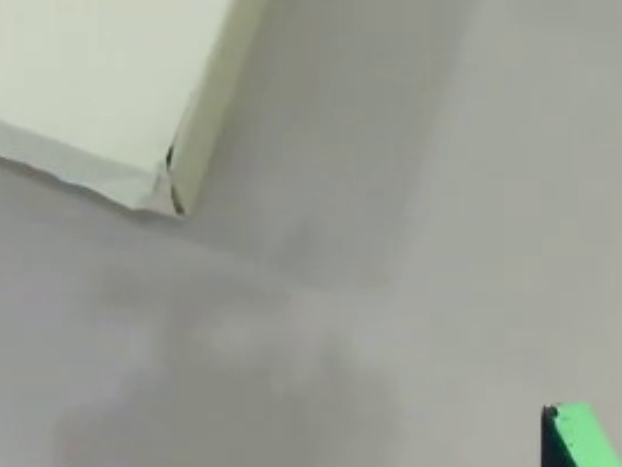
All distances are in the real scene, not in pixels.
The distance separating the point at 606,40 and the point at 590,204 is roughly 9.8 cm.
The point at 606,40 sits 45.4 cm from the camera.
The point at 91,428 and the point at 135,315 are 6.2 cm apart.
The point at 560,375 has a depth from the camera of 42.7 cm.
From the look of it, the point at 600,95 is 44.9 cm from the camera.
